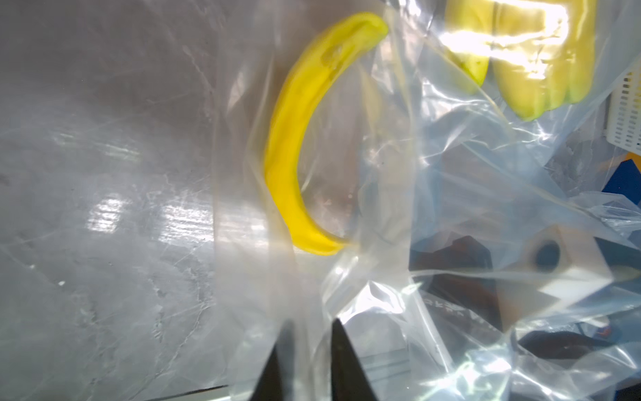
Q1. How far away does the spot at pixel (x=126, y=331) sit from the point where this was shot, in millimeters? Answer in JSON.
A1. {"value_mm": 165}

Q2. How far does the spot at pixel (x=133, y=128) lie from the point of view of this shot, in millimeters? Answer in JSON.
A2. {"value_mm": 125}

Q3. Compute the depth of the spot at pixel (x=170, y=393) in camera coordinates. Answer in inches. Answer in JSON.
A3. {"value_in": 8.0}

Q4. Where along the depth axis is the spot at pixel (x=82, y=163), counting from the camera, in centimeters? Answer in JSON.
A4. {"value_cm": 12.0}

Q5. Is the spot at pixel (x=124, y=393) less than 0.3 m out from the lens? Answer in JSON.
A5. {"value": true}

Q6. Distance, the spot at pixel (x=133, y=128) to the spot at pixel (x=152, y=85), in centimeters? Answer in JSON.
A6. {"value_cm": 2.4}

